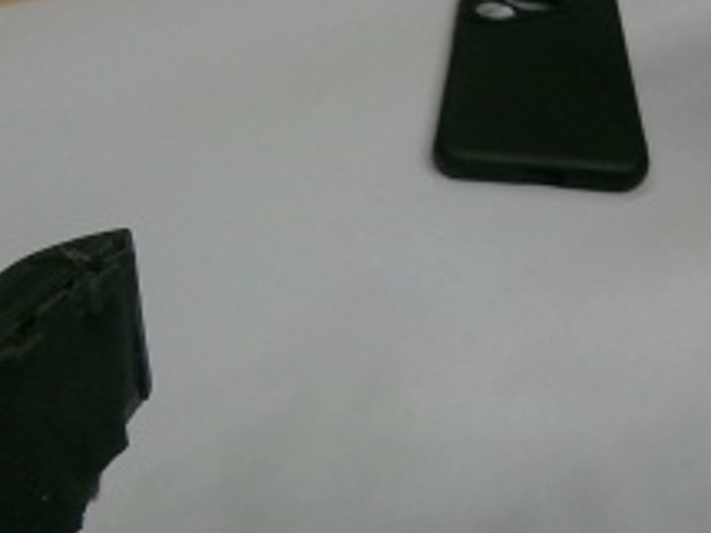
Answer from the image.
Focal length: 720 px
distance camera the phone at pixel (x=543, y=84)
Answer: Its depth is about 27.9 cm.
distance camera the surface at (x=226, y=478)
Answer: Its depth is about 17.8 cm.
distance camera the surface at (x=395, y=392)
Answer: Its depth is about 19.2 cm.
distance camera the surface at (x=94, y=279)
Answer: Its depth is about 8.1 cm.
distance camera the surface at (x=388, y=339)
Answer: Its depth is about 20.5 cm.
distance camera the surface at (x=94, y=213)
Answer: Its depth is about 25.1 cm.
